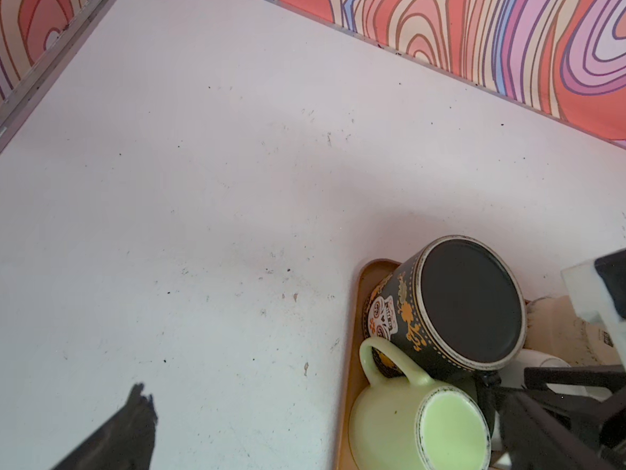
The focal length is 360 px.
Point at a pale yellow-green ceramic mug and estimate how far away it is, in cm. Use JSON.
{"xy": [419, 432], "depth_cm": 23.7}
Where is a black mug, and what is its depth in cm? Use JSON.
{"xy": [448, 305], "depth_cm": 28.1}
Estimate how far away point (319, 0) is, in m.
0.571
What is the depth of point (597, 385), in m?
0.239
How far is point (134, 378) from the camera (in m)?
0.292
